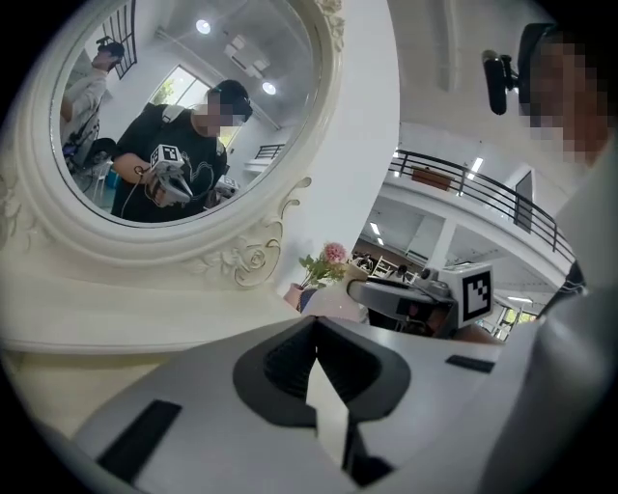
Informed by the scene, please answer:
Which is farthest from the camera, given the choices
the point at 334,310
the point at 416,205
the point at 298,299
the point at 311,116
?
the point at 416,205

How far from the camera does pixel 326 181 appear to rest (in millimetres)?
435

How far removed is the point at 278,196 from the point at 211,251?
16.9 cm

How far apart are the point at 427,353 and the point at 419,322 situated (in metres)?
0.138

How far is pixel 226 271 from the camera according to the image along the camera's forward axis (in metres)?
0.277

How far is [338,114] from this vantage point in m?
0.323

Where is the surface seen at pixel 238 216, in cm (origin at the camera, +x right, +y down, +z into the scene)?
(-12.8, -5.3, 24.0)

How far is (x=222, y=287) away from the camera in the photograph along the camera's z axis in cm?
28.4

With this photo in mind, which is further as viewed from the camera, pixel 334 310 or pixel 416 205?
pixel 416 205

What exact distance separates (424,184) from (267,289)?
10.786 ft

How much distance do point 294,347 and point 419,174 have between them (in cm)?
380.1

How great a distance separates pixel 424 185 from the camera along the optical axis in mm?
2278

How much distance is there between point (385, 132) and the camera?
2.163 feet

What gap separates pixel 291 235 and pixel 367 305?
0.303 metres

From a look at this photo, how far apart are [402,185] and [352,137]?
2.781m

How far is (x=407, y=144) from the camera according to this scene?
3.625 meters

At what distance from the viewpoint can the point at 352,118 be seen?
1.243 feet

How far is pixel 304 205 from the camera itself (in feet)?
1.317

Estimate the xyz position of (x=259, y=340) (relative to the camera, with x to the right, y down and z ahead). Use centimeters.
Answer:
(-2.8, 5.2, 7.0)

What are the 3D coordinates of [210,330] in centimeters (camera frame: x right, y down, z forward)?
(-16.9, 14.2, 19.7)

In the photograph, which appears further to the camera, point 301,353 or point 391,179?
point 391,179

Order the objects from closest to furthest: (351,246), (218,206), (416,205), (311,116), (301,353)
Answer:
(301,353) < (218,206) < (311,116) < (351,246) < (416,205)

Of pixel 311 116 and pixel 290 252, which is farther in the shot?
pixel 290 252
